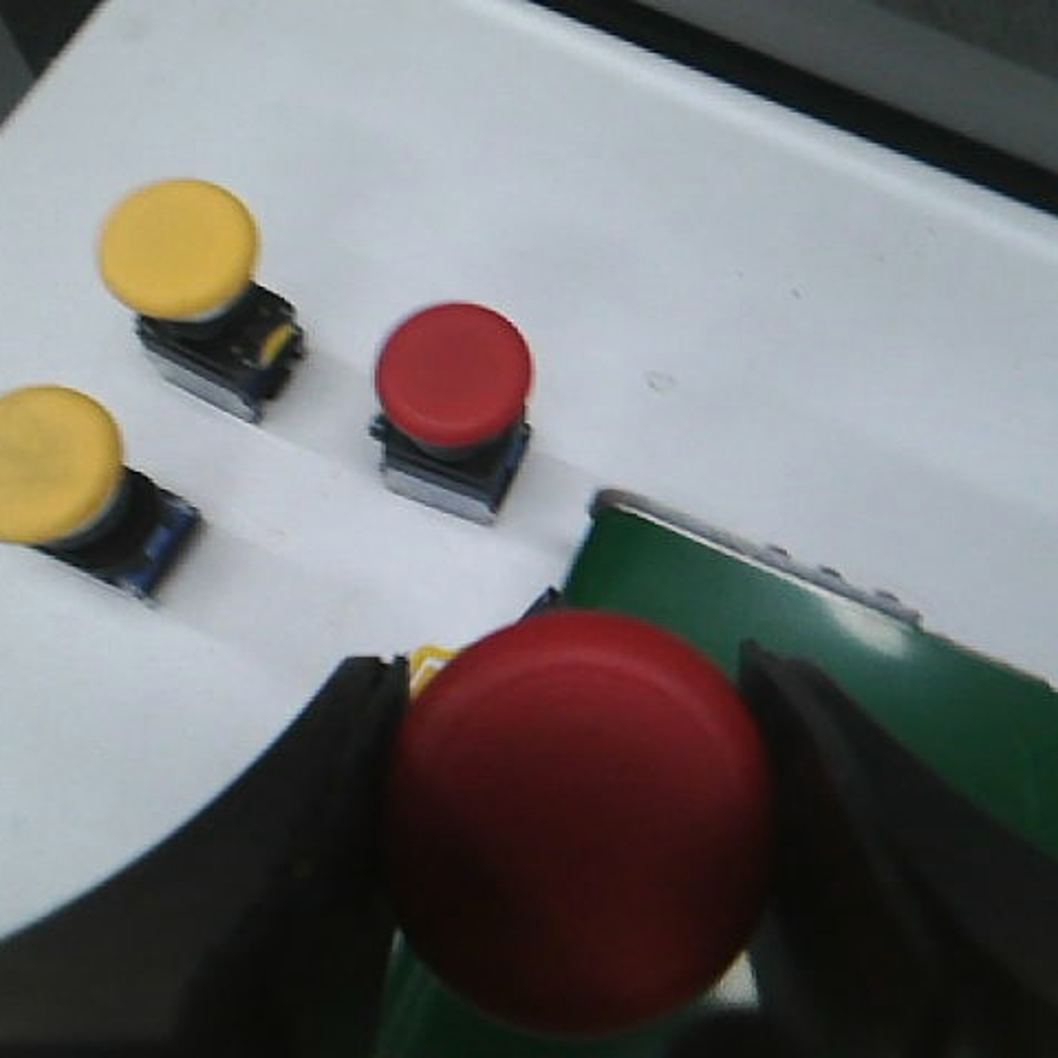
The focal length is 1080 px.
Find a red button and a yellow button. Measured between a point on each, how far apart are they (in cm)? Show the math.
Red button: pixel (457, 364), depth ≈ 26.0 cm
Yellow button: pixel (34, 468), depth ≈ 24.9 cm
Gap in the image plane ≈ 9.8 cm
Depth gap = 26.0 - 24.9 = 1.1 cm
Total distance = sqrt(gap in the image plane^2 + depth gap^2) = sqrt(9.8^2 + 1.1^2) = 9.9 cm
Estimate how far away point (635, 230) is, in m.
0.36
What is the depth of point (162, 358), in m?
0.31
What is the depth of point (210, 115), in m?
0.36
